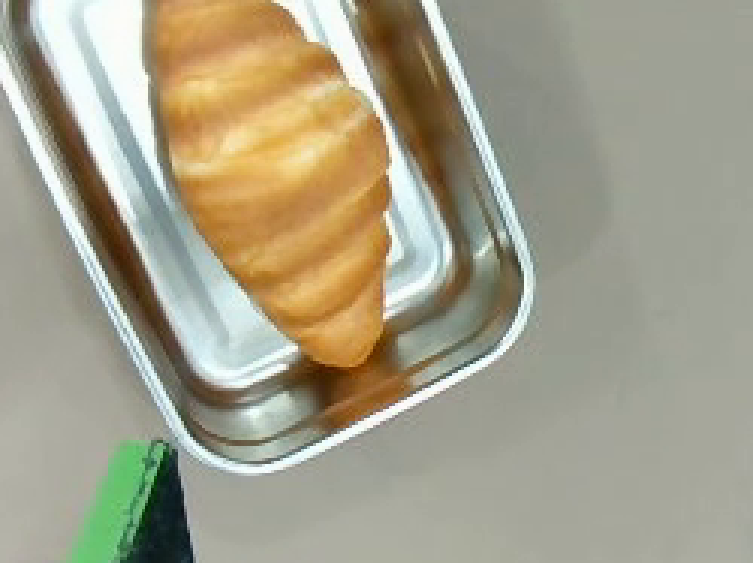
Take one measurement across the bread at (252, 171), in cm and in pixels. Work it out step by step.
Physical size ≈ 6.5 cm
Opposite edges: (191, 218), (358, 93)
Size in pixels = √((358 - 191)² + (218 - 93)²) = 209 px
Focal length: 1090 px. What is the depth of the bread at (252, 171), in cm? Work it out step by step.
Depth = focal length × physical size / size in pixels = 1090 × 6.5 / 209 = 33.9 cm
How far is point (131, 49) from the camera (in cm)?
35.0
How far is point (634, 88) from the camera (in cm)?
41.8
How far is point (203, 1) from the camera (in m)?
0.33
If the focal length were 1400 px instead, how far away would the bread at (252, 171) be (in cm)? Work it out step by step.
Depth = focal length × physical size / size in pixels = 1400 × 6.5 / 209 = 43.5 cm
